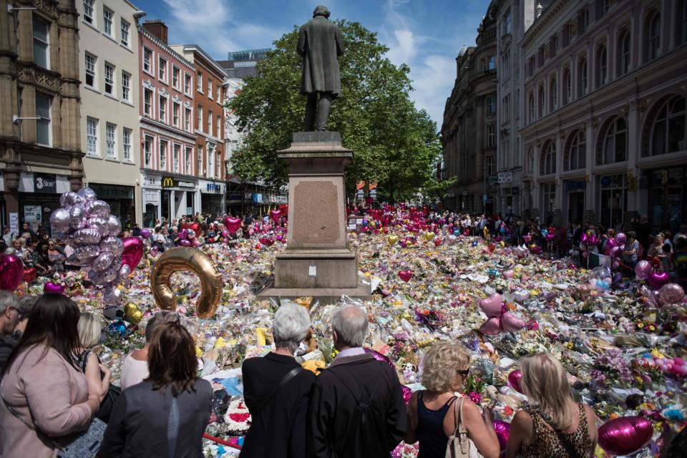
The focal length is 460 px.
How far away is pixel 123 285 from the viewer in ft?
31.5

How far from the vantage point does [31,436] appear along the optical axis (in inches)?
93.6

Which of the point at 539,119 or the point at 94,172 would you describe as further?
the point at 539,119

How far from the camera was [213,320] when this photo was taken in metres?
7.04

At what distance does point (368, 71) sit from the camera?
2892cm

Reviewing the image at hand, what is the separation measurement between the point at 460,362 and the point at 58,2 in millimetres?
24927

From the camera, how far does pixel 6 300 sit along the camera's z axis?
3391mm

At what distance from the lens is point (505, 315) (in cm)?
572

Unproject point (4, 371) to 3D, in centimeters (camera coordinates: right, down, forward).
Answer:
(-178, 75, 244)

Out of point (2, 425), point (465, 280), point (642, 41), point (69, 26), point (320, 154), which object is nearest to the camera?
point (2, 425)

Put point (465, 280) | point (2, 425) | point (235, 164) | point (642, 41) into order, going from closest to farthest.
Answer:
point (2, 425) < point (465, 280) < point (642, 41) < point (235, 164)

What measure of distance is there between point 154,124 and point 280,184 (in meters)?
8.91

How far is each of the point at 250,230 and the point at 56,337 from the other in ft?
51.7

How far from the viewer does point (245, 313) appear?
732cm

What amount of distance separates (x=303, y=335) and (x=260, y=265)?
932 cm

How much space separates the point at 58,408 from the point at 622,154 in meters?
23.0

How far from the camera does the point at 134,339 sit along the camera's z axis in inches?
248

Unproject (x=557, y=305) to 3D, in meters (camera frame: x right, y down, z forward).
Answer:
(3.80, 1.37, 8.23)

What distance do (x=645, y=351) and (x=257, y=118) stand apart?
26.8 meters

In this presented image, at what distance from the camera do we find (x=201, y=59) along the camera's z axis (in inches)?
1455

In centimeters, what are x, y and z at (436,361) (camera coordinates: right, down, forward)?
(51, 72, 253)

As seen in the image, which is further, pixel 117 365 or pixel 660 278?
pixel 660 278

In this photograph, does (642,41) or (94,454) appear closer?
(94,454)
